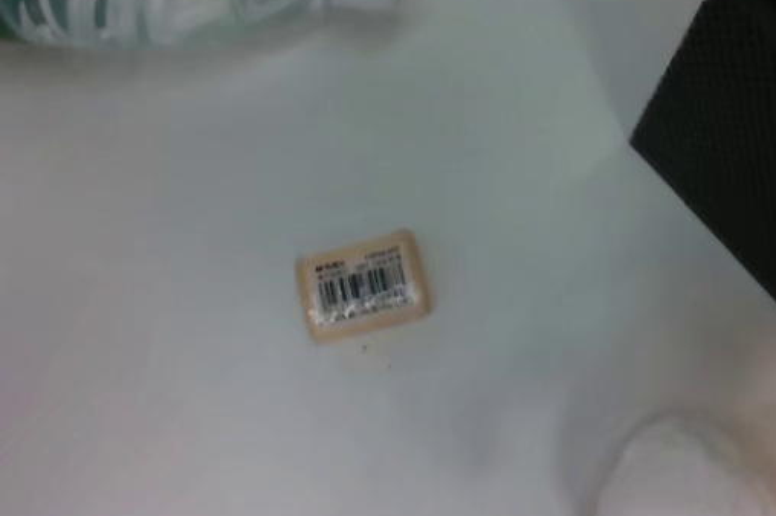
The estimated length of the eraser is 3.3cm.
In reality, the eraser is 2.3cm wide.
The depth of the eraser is 24.8cm.
